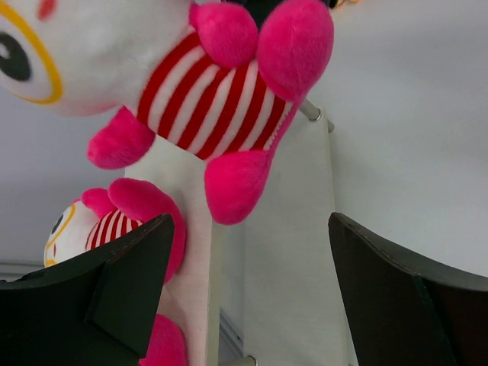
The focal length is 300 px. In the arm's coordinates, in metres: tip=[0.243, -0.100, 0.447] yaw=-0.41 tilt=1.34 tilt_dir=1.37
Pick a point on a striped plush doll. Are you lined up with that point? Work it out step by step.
Striped plush doll: at (191, 72)
Where the gripper would land, going straight down: (440, 279)
Error right in the image ≈ 0.002 m
Error up in the image ≈ 0.064 m
Image right, in the arm's axes = (cos(yaw), sin(yaw)) = (cos(-0.41), sin(-0.41)) = (0.917, -0.399)
Image up, in the arm's axes = (-sin(yaw), cos(yaw)) = (0.399, 0.917)
Move = error right · image right + error up · image up = 0.002 · (0.917, -0.399) + 0.064 · (0.399, 0.917) = (0.027, 0.058) m
Goal = tip + move = (0.243, -0.100) + (0.027, 0.058) = (0.270, -0.042) m
Distance to move = √(0.027² + 0.058²) = 0.064 m
Lined up (within 0.02 m)? 0.064 ≥ 0.02, so no
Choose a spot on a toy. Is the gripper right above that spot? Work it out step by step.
Toy: at (104, 215)
Where the gripper would land, going straight down: (440, 279)
Error right in the image ≈ -0.215 m
Error up in the image ≈ 0.047 m
Image right, in the arm's axes = (cos(yaw), sin(yaw)) = (cos(-0.41), sin(-0.41)) = (0.917, -0.399)
Image up, in the arm's axes = (-sin(yaw), cos(yaw)) = (0.399, 0.917)
Move = error right · image right + error up · image up = -0.215 · (0.917, -0.399) + 0.047 · (0.399, 0.917) = (-0.178, 0.129) m
Goal = tip + move = (0.243, -0.100) + (-0.178, 0.129) = (0.065, 0.029) m
Distance to move = √((-0.178)² + 0.129²) = 0.220 m
Lined up (within 0.02 m)? 0.220 ≥ 0.02, so no
